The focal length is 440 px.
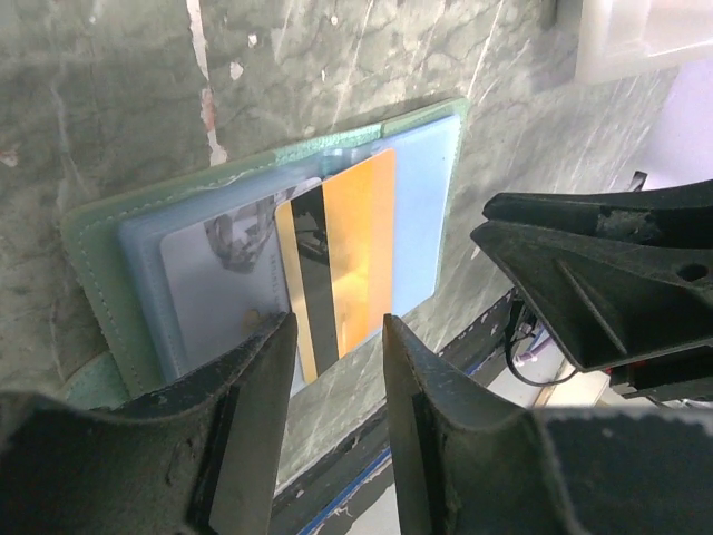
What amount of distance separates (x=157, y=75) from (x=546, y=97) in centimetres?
23.4

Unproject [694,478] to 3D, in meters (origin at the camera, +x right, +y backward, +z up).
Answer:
(0.022, -0.028, -0.014)

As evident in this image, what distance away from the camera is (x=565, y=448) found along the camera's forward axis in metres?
0.029

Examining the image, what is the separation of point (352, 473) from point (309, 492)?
0.041m

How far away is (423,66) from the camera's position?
0.164m

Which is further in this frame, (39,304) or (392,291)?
(392,291)

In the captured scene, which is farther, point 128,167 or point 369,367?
point 369,367

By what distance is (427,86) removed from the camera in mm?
170

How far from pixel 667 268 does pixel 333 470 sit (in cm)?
20.3

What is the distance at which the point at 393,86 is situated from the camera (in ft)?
0.513

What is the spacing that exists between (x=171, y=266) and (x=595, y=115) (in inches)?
13.89

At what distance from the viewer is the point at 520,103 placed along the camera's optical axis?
236mm

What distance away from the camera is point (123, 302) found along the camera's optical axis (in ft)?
0.377

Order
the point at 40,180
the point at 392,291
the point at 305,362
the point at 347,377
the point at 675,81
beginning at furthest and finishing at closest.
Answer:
the point at 675,81 → the point at 347,377 → the point at 392,291 → the point at 305,362 → the point at 40,180

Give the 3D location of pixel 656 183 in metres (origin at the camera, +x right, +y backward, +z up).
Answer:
(0.433, -0.620, 0.125)

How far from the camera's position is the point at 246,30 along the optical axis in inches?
4.26

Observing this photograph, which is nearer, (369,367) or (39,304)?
(39,304)

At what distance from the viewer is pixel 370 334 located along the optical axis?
8.04 inches

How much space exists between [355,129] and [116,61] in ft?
0.254

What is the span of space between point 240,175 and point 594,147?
0.360 meters

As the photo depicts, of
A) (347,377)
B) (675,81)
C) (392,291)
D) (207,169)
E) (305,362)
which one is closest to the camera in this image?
(207,169)

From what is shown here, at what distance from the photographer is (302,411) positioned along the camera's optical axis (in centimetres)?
20.6

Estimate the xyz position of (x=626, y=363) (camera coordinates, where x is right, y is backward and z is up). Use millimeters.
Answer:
(118, -189, -41)
